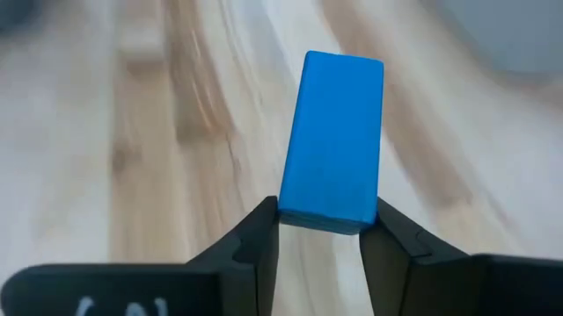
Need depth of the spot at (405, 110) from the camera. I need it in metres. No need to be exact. 0.20 m
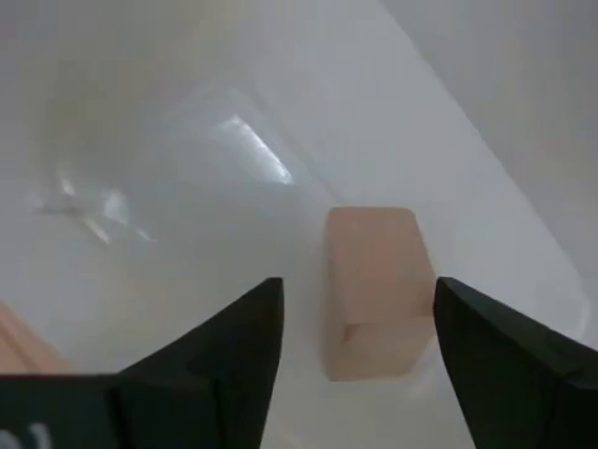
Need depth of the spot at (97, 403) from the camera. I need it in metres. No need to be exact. 0.04 m
